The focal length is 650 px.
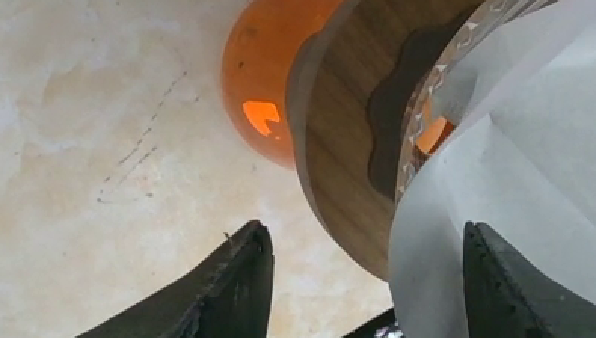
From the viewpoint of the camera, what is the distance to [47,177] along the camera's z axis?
0.288 meters

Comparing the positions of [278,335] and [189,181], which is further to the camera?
[278,335]

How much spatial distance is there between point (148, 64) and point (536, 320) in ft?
0.762

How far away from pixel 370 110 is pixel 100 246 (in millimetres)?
177

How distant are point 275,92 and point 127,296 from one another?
0.381 feet

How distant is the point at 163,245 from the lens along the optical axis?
31.0 cm

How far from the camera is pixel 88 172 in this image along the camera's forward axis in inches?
11.50

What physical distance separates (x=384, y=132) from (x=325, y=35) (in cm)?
2.9

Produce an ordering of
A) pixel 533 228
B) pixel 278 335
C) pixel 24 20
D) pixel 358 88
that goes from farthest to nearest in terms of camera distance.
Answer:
1. pixel 278 335
2. pixel 24 20
3. pixel 358 88
4. pixel 533 228

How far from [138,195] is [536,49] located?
216 mm

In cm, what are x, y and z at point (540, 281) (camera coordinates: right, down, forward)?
(4.0, 1.9, 10.5)

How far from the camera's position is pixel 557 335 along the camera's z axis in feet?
0.268

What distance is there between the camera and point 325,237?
33.3cm

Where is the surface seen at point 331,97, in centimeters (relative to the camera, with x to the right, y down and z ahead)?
(0.9, -1.8, 16.5)

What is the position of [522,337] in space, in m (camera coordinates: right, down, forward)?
(0.032, 0.024, 0.090)

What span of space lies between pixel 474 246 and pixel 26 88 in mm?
213

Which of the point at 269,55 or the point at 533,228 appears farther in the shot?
the point at 269,55

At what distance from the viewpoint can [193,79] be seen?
0.969 feet

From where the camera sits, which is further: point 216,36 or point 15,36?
point 216,36

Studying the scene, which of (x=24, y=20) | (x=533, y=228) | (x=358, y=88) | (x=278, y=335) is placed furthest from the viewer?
(x=278, y=335)

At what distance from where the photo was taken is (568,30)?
4.82 inches

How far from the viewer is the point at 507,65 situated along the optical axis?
0.124 meters

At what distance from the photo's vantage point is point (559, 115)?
13.9 cm
